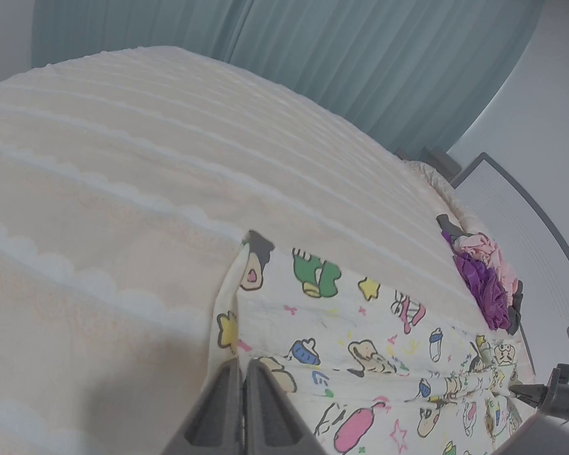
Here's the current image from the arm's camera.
Which is the closer of the two, point (233, 270) or point (90, 112)?
(A) point (90, 112)
(B) point (233, 270)
(B)
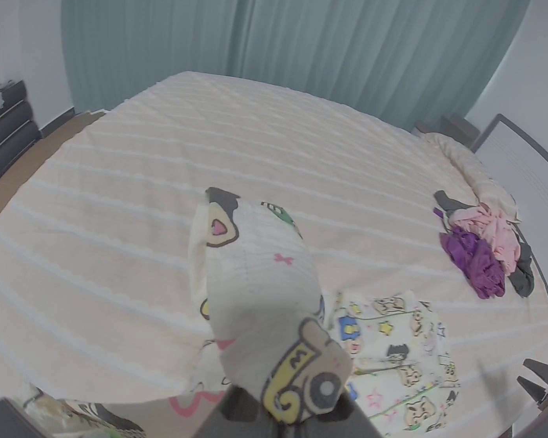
Which is the closer of the two, point (421, 76) or point (436, 401)?
(A) point (436, 401)
(B) point (421, 76)
(A)
